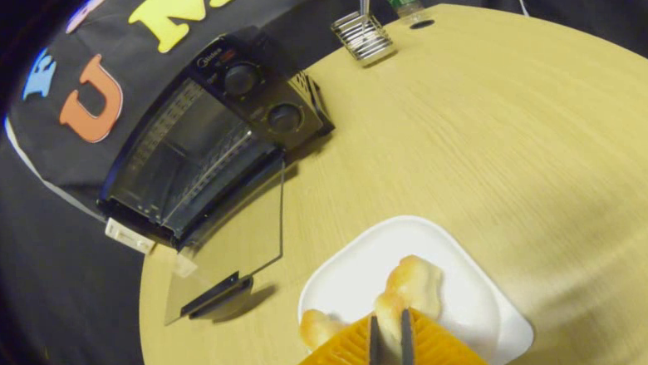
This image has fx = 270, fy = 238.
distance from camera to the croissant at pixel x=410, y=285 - 13 cm
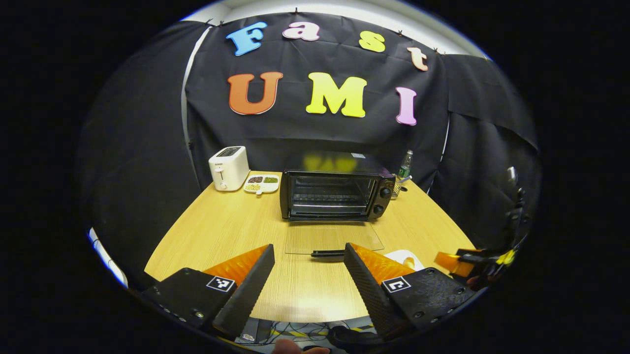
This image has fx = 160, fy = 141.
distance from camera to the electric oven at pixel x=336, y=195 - 53 cm
